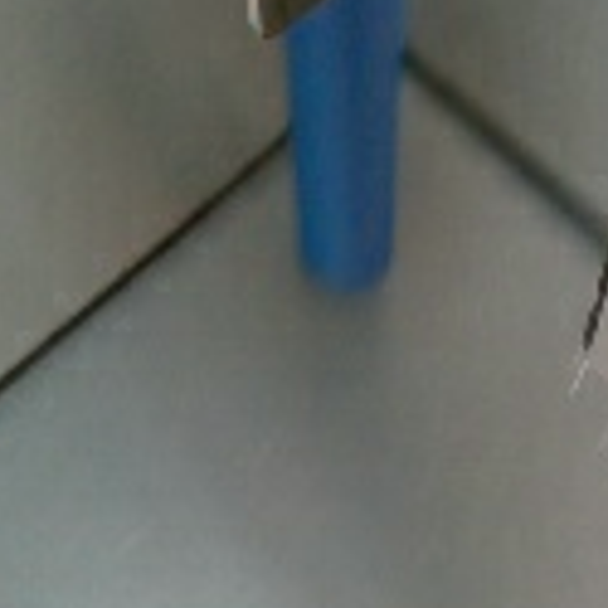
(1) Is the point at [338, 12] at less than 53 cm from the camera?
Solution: Yes
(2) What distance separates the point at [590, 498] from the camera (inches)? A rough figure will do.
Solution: About 10 in
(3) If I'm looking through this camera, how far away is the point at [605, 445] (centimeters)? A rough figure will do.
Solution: About 27 cm
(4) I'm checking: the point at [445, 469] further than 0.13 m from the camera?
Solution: Yes
